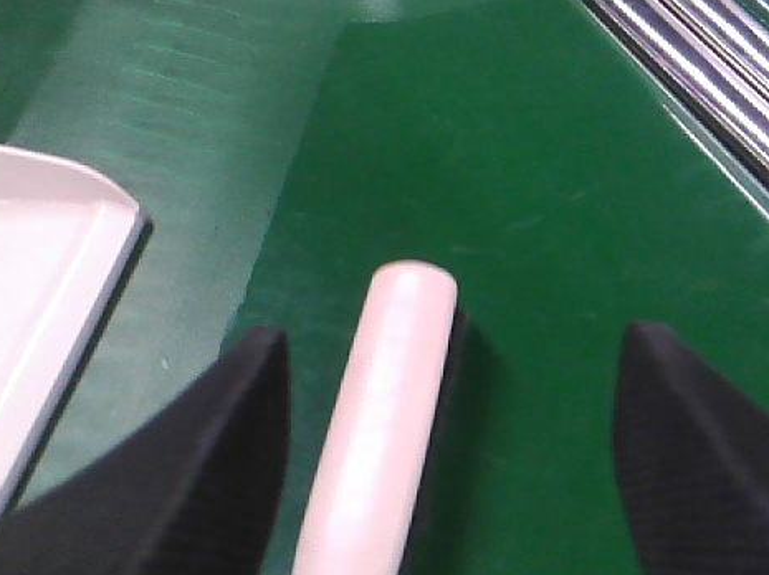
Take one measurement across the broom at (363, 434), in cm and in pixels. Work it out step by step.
Actual size ~ 4.0 cm
Edge pixels: (327, 426), (427, 450)
Apparent size = sqrt((427 - 327)**2 + (450 - 426)**2) = 103 px
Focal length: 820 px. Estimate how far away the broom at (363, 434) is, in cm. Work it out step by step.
Depth = focal length * actual size / apparent size = 820 * 4.0 / 103 = 31.8 cm
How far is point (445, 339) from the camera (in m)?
0.331
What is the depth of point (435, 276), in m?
0.343
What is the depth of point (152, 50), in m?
0.487
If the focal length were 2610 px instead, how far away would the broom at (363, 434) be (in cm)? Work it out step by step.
Depth = focal length * actual size / apparent size = 2610 * 4.0 / 103 = 101.4 cm
